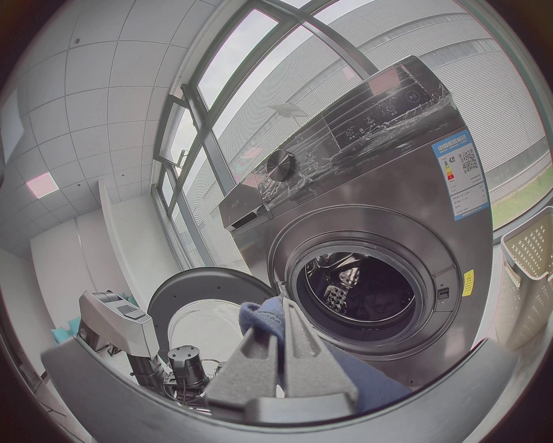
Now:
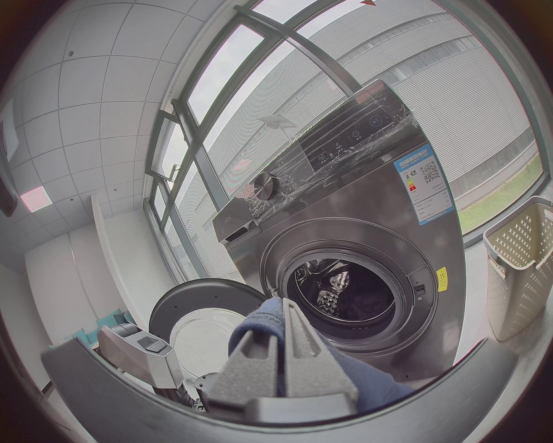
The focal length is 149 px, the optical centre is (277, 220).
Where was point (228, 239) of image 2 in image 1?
[235, 225]
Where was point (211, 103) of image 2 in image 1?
[221, 88]
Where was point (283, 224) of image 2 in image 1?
[298, 210]
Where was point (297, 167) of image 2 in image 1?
[320, 144]
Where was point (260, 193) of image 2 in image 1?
[274, 172]
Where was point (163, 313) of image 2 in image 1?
[161, 302]
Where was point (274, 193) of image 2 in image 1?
[290, 173]
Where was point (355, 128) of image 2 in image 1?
[389, 103]
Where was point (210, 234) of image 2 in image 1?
[217, 222]
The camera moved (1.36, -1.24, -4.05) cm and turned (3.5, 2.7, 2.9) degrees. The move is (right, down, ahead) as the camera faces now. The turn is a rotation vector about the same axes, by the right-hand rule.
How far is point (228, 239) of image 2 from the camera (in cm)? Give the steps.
Same point in image 1: (235, 225)
Lens distortion: small
Without the rotation = (235, 225) rotated by (-3.5, -2.7, -2.9) degrees = (228, 237)
Disparity in y = 237 − 239 = -2 px, too small to triangulate
Depth ≈ 46.3 cm
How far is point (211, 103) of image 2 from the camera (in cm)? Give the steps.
Same point in image 1: (221, 88)
Lens distortion: too large to triangulate
Depth ≈ 133.9 cm
